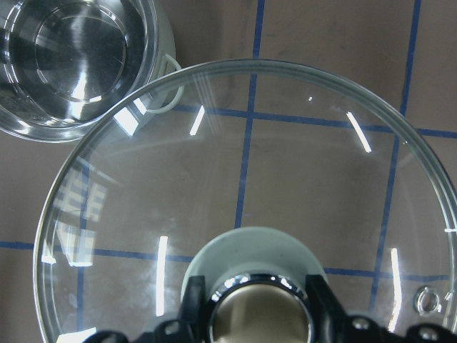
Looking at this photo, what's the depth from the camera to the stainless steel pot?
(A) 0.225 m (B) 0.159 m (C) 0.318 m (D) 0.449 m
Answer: D
